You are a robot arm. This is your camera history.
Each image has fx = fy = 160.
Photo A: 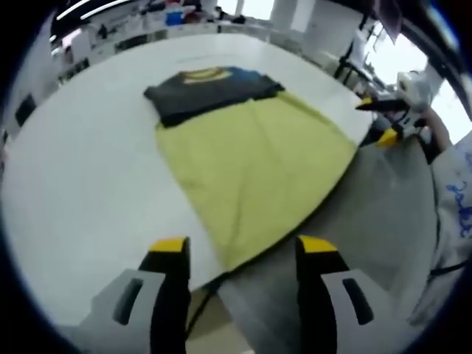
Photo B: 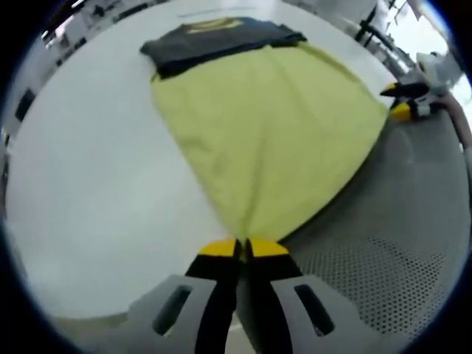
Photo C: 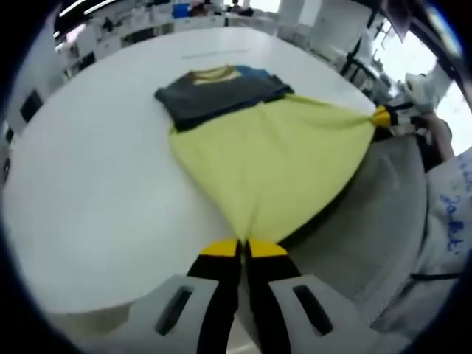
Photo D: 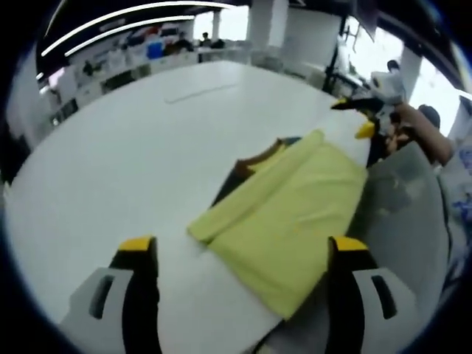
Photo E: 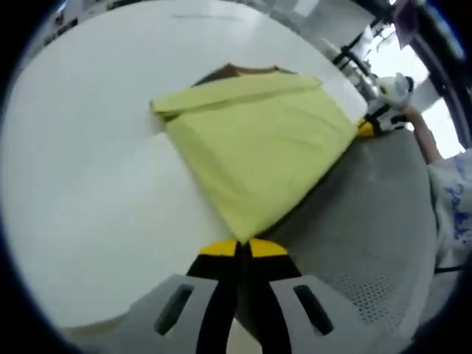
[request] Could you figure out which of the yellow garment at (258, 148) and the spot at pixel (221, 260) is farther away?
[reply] yellow garment at (258, 148)
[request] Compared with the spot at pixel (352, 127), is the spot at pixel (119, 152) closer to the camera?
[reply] Yes
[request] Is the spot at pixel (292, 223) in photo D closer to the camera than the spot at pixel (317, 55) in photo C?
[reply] Yes
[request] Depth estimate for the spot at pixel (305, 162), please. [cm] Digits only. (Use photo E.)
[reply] 18.3
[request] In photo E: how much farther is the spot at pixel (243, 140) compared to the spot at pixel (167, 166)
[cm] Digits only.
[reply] 3.2
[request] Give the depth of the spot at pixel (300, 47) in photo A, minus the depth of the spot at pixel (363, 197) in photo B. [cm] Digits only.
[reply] 225.8
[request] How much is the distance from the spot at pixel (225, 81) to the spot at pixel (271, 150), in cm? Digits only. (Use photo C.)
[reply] 24.0
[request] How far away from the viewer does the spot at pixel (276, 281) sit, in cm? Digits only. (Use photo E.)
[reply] 5.9
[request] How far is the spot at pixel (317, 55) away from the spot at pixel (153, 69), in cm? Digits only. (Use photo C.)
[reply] 438.1
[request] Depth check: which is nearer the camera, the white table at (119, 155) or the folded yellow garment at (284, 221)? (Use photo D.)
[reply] folded yellow garment
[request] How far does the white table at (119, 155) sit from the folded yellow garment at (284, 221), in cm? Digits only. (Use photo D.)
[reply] 36.1
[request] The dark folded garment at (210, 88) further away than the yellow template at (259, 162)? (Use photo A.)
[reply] Yes
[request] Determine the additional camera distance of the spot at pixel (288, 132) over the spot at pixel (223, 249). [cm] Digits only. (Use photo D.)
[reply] 18.8
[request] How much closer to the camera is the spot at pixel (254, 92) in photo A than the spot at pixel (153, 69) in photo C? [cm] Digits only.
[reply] 5.0
